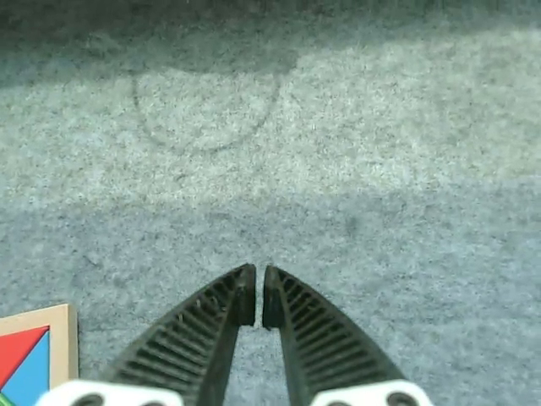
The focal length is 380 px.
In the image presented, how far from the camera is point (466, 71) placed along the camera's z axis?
23.5 centimetres

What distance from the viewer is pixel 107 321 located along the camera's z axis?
0.652 ft

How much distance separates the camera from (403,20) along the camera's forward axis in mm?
255

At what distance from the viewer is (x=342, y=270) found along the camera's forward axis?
19.7 cm

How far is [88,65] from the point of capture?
267mm

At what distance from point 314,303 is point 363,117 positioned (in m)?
0.153

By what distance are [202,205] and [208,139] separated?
0.043 m

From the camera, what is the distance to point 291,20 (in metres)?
0.265

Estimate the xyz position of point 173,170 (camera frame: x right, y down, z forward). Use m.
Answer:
(-0.064, -0.020, 0.229)

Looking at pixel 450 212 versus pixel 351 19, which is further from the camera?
pixel 351 19

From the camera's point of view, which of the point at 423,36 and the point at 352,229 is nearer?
the point at 352,229

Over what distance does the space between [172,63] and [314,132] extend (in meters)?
0.112

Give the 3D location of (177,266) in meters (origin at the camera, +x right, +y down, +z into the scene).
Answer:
(-0.055, 0.034, 0.206)

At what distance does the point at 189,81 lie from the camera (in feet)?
0.830

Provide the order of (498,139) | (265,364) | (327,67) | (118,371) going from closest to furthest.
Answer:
(118,371)
(265,364)
(498,139)
(327,67)

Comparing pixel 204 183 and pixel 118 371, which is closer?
pixel 118 371

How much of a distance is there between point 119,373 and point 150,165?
0.562 ft

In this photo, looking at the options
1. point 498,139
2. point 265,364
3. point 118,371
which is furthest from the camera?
point 498,139

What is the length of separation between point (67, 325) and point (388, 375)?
6.87 inches

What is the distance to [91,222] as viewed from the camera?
22.1cm

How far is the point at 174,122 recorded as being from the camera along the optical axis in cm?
24.2

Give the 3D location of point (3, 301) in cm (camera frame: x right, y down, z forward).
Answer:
(-15.1, 5.4, 20.8)

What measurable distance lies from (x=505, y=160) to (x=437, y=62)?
7.5 cm
